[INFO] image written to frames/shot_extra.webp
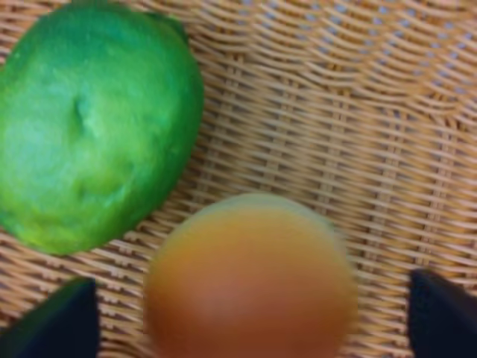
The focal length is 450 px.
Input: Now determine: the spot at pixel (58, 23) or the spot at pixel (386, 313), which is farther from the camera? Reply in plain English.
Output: The spot at pixel (386, 313), by depth.
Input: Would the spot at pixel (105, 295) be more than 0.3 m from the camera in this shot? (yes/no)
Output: No.
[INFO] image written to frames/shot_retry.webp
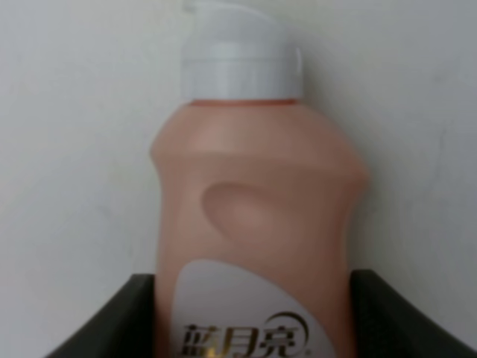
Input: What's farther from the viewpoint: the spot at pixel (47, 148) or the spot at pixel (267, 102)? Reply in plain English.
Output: The spot at pixel (47, 148) sits farther back.
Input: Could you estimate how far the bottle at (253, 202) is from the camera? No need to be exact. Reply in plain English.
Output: The bottle at (253, 202) sits about 0.10 m away.
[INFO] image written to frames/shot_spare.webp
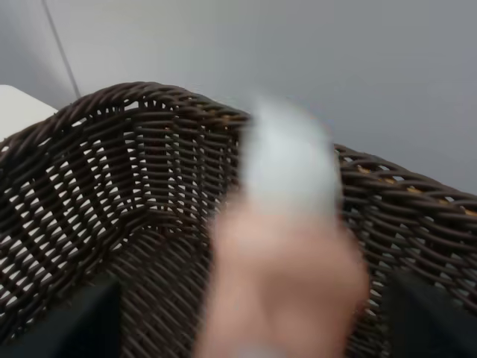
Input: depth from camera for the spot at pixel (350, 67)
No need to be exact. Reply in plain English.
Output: Roughly 0.32 m.
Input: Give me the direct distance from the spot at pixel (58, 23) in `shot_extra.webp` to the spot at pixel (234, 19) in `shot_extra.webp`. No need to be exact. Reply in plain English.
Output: Looks like 0.08 m.
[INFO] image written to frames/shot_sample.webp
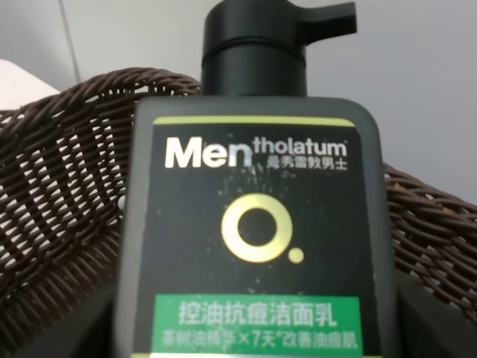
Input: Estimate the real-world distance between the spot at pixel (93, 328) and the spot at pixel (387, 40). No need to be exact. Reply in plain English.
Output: roughly 0.30 m
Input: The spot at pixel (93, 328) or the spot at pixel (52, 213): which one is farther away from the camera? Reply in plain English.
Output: I think the spot at pixel (52, 213).
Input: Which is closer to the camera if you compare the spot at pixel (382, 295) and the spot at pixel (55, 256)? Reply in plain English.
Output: The spot at pixel (382, 295).
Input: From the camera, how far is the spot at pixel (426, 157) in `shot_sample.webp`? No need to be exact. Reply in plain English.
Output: Looks like 0.37 m.
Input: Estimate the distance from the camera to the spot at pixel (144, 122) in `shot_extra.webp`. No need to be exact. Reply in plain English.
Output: The spot at pixel (144, 122) in `shot_extra.webp` sits about 0.13 m away.
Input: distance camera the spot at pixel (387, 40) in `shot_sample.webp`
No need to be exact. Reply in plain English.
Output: Estimated at 0.33 m.
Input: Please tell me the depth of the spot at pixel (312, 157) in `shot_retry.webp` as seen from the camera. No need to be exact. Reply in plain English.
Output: Around 0.10 m.
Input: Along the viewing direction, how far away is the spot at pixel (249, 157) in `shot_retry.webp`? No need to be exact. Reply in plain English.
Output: Its depth is about 0.09 m.
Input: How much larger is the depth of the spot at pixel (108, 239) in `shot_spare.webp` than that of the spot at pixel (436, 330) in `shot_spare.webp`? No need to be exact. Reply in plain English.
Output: Around 0.22 m, I think.
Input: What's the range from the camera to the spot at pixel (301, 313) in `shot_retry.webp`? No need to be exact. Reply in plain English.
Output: Looks like 0.10 m.
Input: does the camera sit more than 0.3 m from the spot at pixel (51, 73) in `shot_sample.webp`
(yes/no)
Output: Yes.
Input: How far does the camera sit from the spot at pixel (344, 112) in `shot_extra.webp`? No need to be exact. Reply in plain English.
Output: Approximately 0.20 m.
